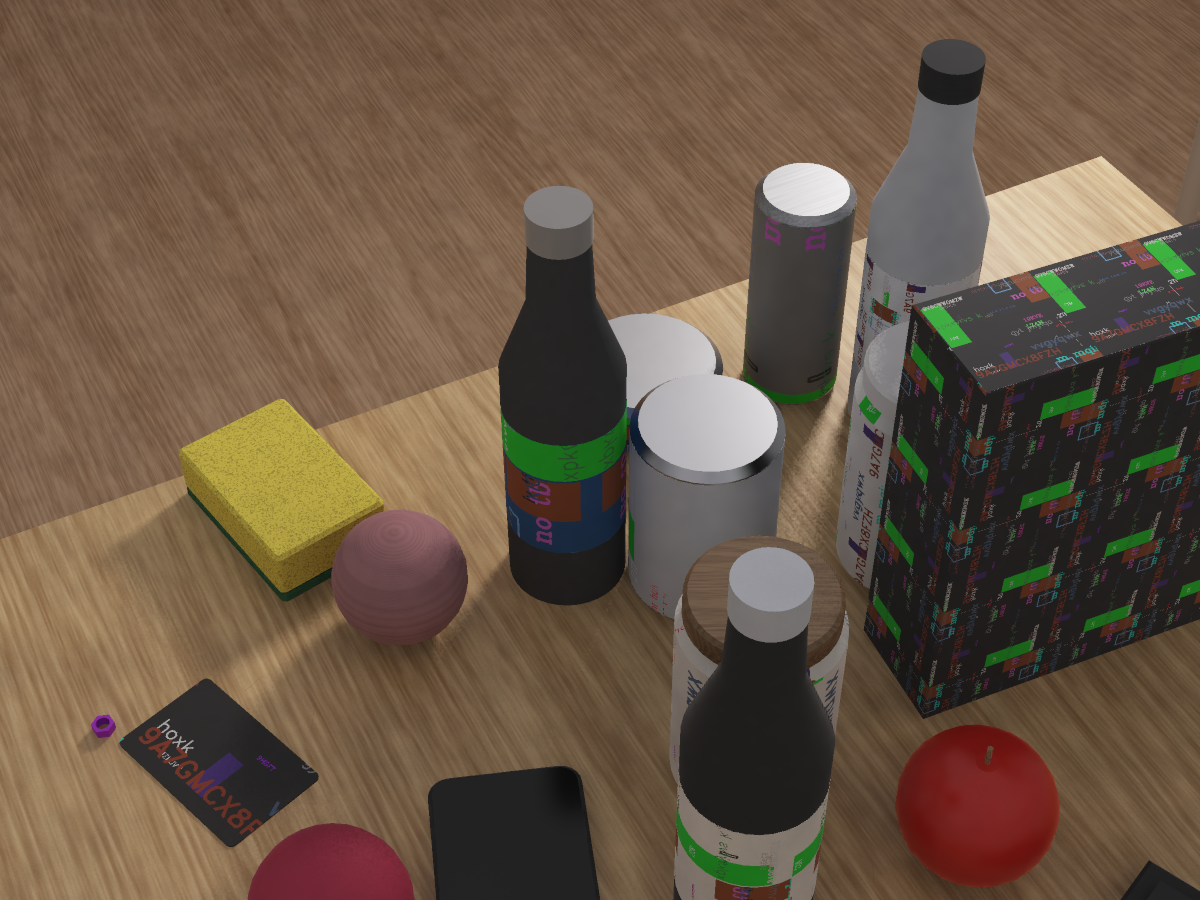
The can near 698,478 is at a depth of 0.873m.
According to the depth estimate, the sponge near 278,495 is 0.967m from the camera.
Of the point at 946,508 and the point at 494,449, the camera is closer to the point at 946,508.
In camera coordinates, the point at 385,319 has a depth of 2.428m.
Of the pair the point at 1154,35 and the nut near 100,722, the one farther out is the point at 1154,35.
